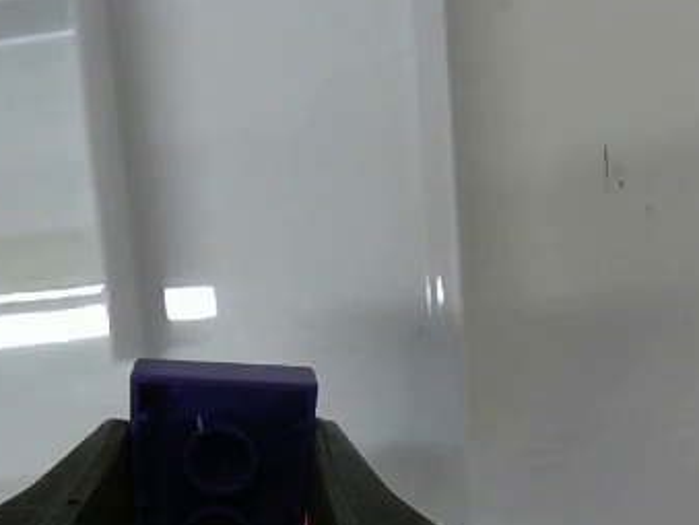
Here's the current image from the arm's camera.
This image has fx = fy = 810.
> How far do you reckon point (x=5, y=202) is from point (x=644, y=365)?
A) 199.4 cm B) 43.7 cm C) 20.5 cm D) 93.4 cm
C) 20.5 cm
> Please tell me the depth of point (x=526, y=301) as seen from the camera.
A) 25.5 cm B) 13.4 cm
A) 25.5 cm
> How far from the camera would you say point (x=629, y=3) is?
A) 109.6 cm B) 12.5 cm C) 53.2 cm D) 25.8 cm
D) 25.8 cm
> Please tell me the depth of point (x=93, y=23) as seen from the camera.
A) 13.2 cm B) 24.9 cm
B) 24.9 cm
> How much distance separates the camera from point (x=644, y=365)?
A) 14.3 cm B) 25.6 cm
B) 25.6 cm
